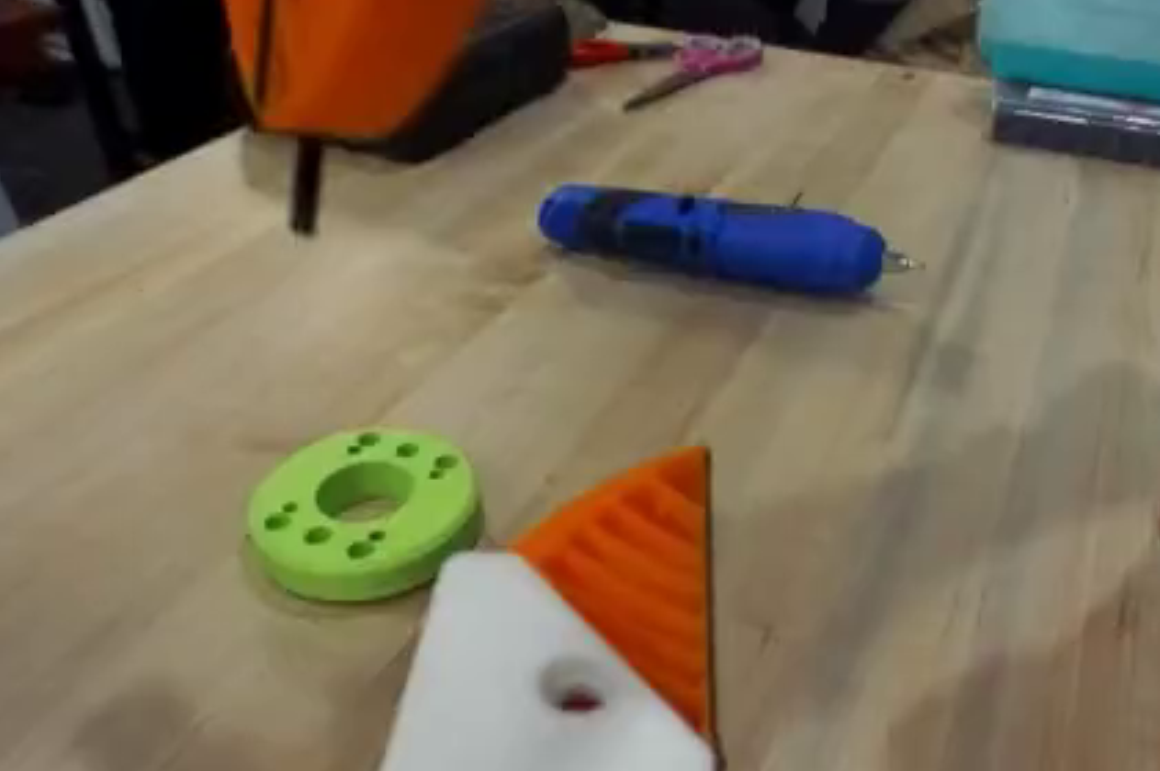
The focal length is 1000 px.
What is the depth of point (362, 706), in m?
0.343
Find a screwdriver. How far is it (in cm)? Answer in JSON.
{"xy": [805, 251], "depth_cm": 55.5}
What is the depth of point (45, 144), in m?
2.743
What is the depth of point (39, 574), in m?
0.388
